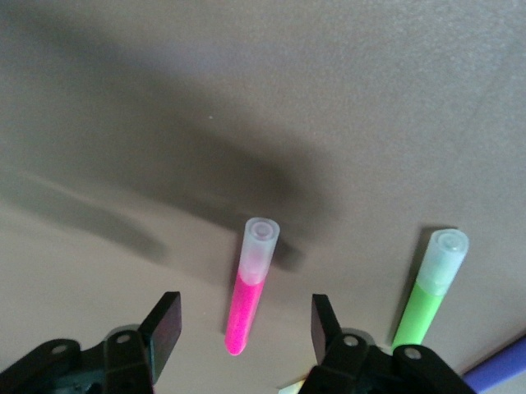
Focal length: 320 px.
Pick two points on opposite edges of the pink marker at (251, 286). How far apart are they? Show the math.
Physical span ≈ 1.4 cm
Opposite edges: (235, 284), (262, 289)
Span in pixels = √((262 - 235)² + (289 - 284)²) = 27 px
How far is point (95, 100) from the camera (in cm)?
10.9
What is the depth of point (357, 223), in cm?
14.3
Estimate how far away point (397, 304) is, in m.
0.19
